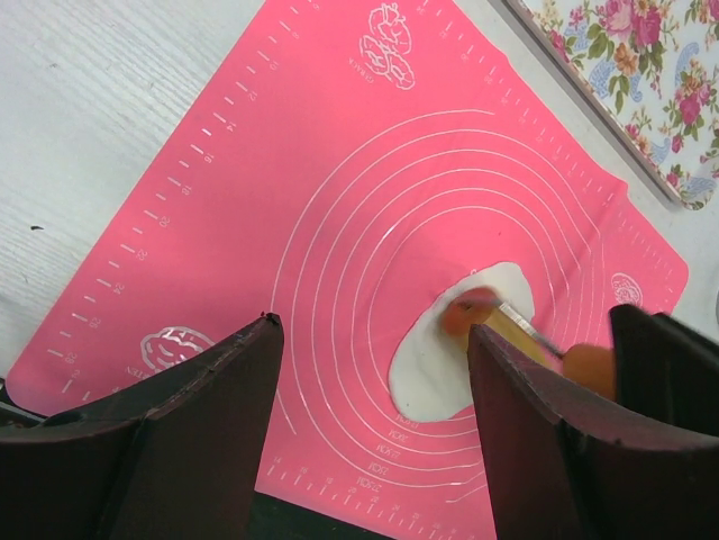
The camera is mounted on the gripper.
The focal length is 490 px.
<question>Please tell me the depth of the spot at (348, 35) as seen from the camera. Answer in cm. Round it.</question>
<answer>27 centimeters</answer>
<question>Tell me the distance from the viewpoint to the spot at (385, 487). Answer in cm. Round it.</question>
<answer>32 centimeters</answer>
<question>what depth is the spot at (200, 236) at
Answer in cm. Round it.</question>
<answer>25 centimeters</answer>
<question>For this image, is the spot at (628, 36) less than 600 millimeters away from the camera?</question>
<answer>yes</answer>
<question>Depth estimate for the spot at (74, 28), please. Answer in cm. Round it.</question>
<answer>22 centimeters</answer>
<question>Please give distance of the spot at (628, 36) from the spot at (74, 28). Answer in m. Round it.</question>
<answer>0.35 meters</answer>
